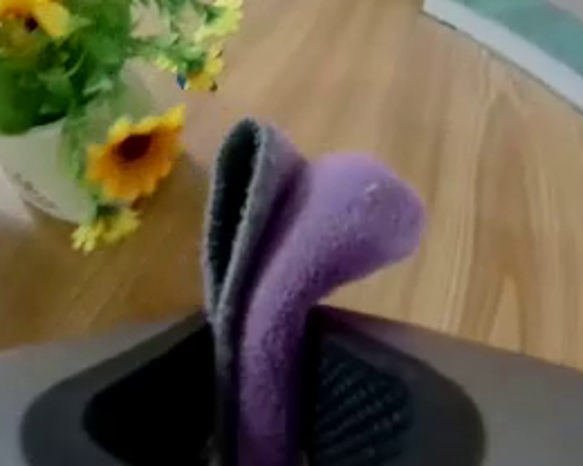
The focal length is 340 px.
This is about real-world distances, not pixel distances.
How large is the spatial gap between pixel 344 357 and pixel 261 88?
0.242 meters

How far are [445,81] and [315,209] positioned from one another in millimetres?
272

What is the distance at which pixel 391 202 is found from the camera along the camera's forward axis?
0.316 feet

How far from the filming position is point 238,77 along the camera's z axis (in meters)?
0.274

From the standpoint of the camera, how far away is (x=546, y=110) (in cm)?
27.3

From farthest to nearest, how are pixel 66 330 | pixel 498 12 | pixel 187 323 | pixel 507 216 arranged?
pixel 498 12 → pixel 507 216 → pixel 66 330 → pixel 187 323

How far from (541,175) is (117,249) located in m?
0.309

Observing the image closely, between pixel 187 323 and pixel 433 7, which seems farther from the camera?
pixel 433 7

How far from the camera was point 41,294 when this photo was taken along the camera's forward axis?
0.176 metres

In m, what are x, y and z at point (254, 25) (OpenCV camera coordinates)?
(-0.039, -0.226, 0.321)

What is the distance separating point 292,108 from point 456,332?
0.195 meters

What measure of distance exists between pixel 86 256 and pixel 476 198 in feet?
0.848

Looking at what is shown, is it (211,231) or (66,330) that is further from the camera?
(66,330)

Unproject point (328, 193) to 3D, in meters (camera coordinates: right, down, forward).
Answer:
(0.010, -0.011, 0.094)

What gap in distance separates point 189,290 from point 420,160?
180mm

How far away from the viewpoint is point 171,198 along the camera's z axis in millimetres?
213

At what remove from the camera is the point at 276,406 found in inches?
3.80

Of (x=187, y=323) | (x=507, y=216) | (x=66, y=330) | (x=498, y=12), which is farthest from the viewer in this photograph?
(x=498, y=12)

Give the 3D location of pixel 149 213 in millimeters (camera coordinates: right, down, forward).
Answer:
(-91, -9, 206)

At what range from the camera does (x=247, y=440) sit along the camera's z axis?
99mm

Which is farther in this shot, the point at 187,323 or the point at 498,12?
the point at 498,12

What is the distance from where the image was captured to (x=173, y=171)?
222 millimetres

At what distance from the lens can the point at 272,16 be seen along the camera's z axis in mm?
333
